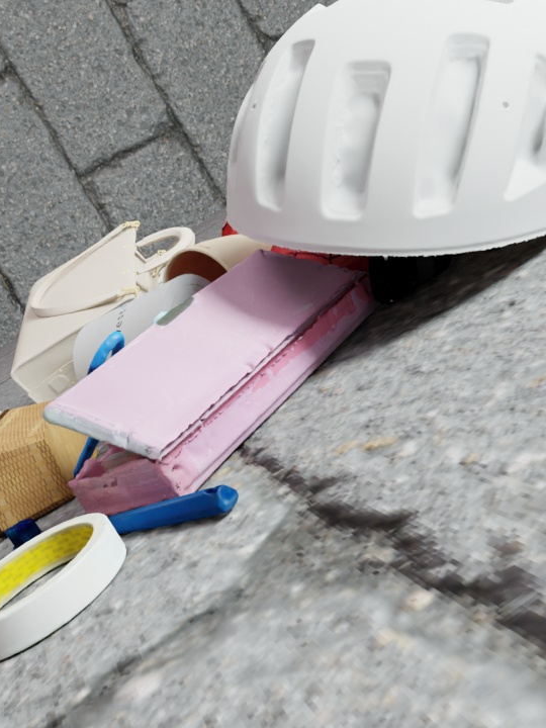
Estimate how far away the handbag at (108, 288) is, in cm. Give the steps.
Edge pixels: (183, 227), (34, 401)
Physical size parallel to the image plane ≈ 22.6 cm
Size in pixels = √((183 - 34)² + (401 - 227)²) = 229 px
Focal length ≈ 930 px
Distance from the camera = focal length × physical size / size in pixels = 930 × 22.6 / 229 = 91.8 cm
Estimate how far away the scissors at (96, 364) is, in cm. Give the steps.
Edge pixels: (164, 311), (73, 477)
Physical size parallel to the image plane ≈ 12.4 cm
Size in pixels = √((164 - 73)² + (477 - 311)²) = 189 px
Distance from the camera = focal length × physical size / size in pixels = 930 × 12.4 / 189 = 61.0 cm
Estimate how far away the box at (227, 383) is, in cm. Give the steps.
Edge pixels: (72, 493), (362, 272)
Physical size parallel to the image plane ≈ 22.0 cm
Size in pixels = √((362 - 72)² + (493 - 272)²) = 365 px
Distance from the camera = focal length × physical size / size in pixels = 930 × 22.0 / 365 = 56.1 cm
